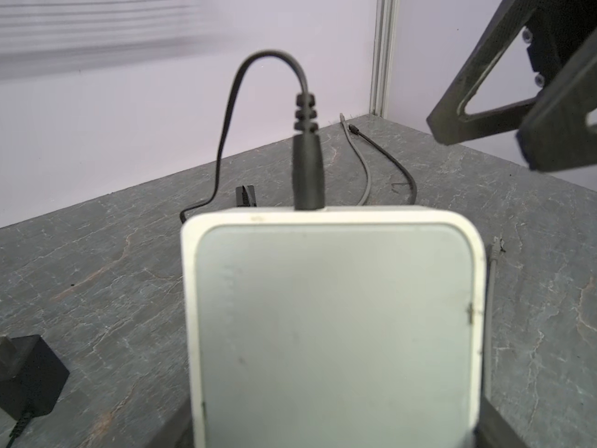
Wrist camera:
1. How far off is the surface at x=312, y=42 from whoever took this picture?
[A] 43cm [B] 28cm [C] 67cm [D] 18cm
[C] 67cm
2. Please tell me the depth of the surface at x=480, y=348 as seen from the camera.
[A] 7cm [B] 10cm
[A] 7cm
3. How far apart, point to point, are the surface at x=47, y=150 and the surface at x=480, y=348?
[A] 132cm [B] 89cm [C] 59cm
[C] 59cm
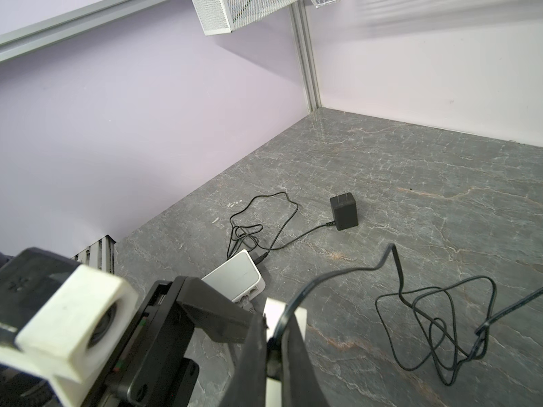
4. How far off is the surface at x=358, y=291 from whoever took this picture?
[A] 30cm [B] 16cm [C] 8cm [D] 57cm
[A] 30cm
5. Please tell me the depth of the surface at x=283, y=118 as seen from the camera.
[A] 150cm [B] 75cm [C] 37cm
[B] 75cm
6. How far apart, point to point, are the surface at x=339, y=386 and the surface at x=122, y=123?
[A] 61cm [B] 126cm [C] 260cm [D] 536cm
[A] 61cm
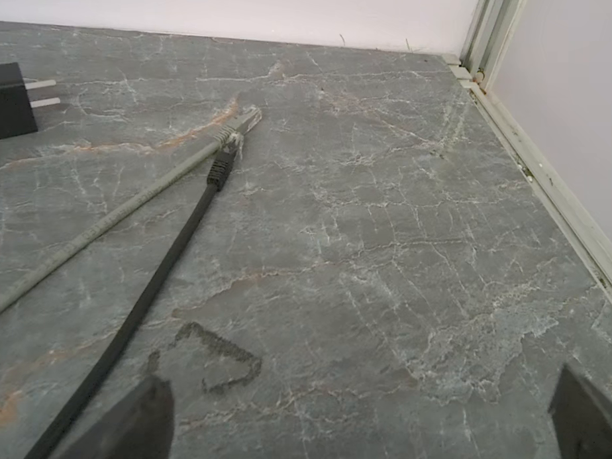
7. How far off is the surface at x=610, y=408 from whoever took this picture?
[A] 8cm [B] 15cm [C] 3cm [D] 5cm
[A] 8cm
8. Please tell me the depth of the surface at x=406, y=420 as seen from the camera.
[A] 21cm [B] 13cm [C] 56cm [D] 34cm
[A] 21cm
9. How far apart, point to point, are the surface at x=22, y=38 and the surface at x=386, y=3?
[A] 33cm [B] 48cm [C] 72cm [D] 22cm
[A] 33cm
